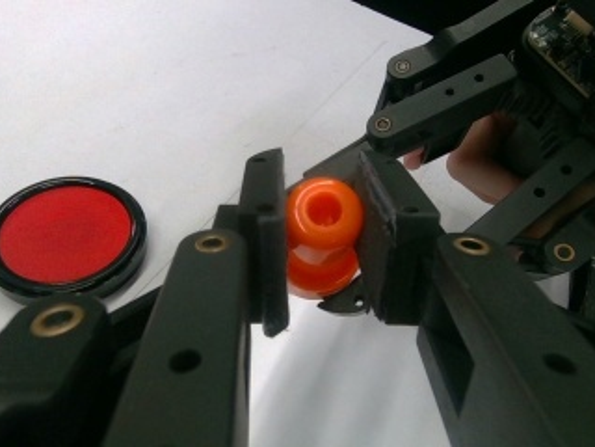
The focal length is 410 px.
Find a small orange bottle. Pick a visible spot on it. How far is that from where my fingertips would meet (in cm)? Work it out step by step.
Where the fingertips would meet: pixel (309, 206), depth ≈ 10.8 cm
Small orange bottle: pixel (322, 202), depth ≈ 10.3 cm
Forward = object depth - fingertip depth = 10.3 - 10.8 = -0.5 cm
Right of the fingertips ≈ 0.3 cm
Down from the fingertips ≈ -0.1 cm
Distance = √(forward² + right² + down²) = √((-0.5)² + 0.3² + (-0.1)²) = 0.6 cm
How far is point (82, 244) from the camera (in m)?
0.183
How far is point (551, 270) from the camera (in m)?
0.114
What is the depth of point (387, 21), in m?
0.433
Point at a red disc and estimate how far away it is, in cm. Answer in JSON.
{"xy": [64, 237], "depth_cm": 18.4}
